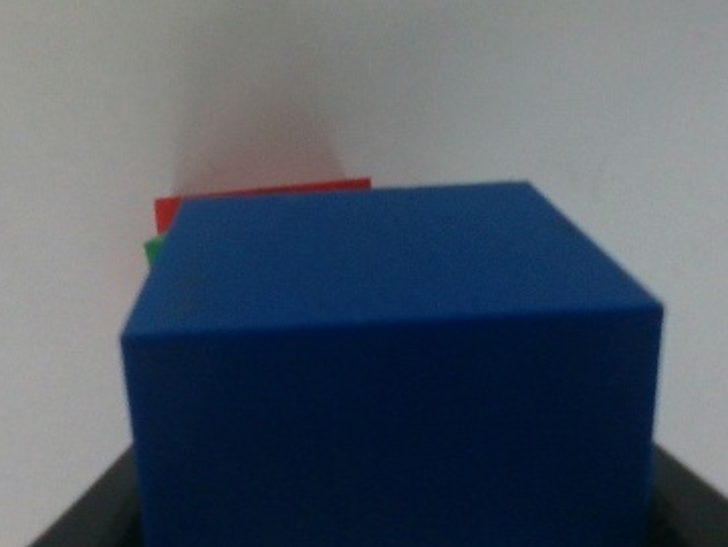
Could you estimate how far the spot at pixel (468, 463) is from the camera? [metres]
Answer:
0.102 m
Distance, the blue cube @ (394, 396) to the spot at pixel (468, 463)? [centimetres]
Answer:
1.2 cm
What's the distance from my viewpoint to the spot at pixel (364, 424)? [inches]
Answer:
4.0 in
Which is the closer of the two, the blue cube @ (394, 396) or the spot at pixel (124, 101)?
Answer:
the blue cube @ (394, 396)
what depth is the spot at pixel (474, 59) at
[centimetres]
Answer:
26.1 cm
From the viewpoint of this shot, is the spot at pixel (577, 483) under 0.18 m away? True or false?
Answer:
true
